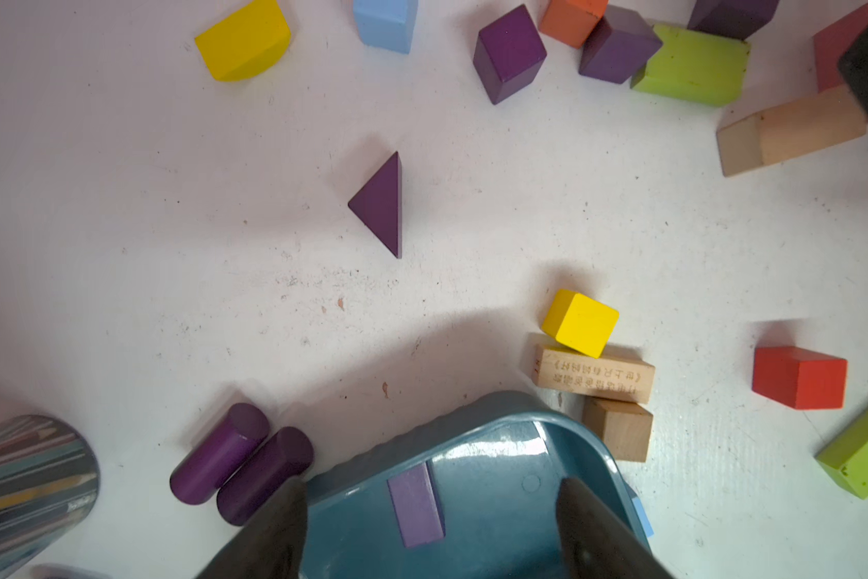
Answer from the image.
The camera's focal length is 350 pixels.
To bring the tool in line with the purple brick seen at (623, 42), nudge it right.
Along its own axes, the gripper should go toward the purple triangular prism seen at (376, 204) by 32 mm left and 45 mm up.
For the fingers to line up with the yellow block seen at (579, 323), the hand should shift 88 mm right.
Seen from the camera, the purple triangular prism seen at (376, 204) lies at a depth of 200 mm.
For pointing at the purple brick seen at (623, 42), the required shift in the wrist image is up.
